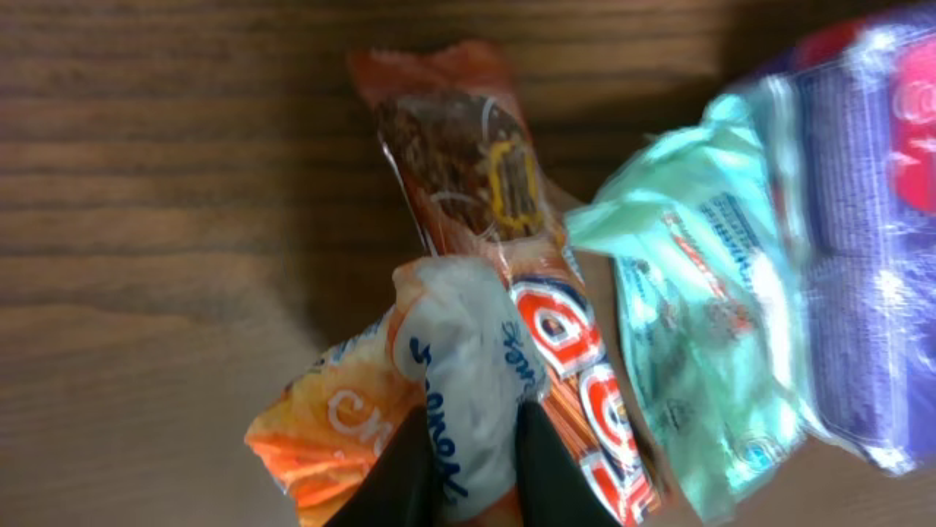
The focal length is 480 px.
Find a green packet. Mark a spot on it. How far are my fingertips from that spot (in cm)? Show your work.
Where the fingertips would meet: pixel (467, 432), depth ≈ 9.5 cm
Green packet: pixel (680, 220), depth ≈ 12.5 cm
Ahead = object depth - fingertip depth = 12.5 - 9.5 = 3.0 cm
Right of the fingertips ≈ 5.6 cm
Down from the fingertips ≈ -4.5 cm
Distance = sqrt(ahead^2 + right^2 + down^2) = sqrt(3.0^2 + 5.6^2 + (-4.5)^2) = 7.8 cm
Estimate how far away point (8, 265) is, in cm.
13.9
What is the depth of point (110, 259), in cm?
14.3
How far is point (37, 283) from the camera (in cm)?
14.1
